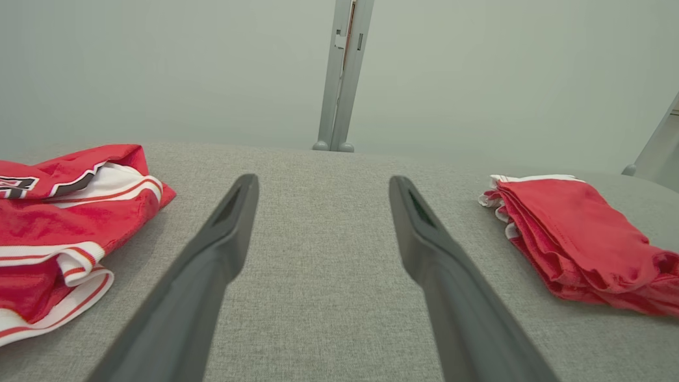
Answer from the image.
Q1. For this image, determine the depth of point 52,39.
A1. about 55.2 centimetres

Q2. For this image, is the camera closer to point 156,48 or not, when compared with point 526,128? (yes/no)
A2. yes

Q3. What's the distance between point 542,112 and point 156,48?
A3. about 94.8 centimetres

